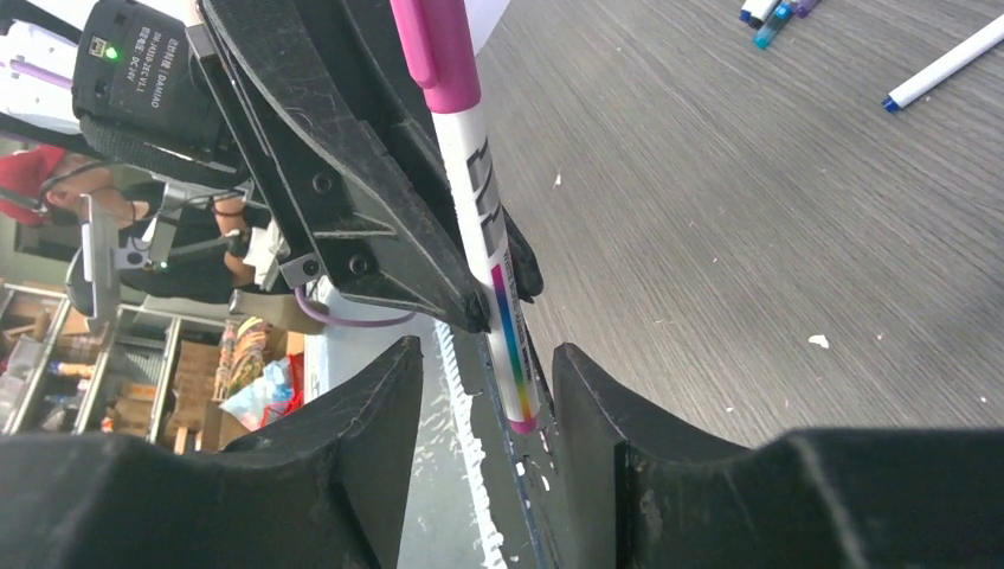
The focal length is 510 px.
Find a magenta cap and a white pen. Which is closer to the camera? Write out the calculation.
Magenta cap: at (433, 29), depth ~ 8.6 cm
White pen: at (935, 68), depth ~ 24.6 cm
Compare the depths: 8.6 < 24.6
Answer: magenta cap
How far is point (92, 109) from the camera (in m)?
0.20
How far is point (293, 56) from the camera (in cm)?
14.2
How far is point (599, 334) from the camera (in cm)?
39.8
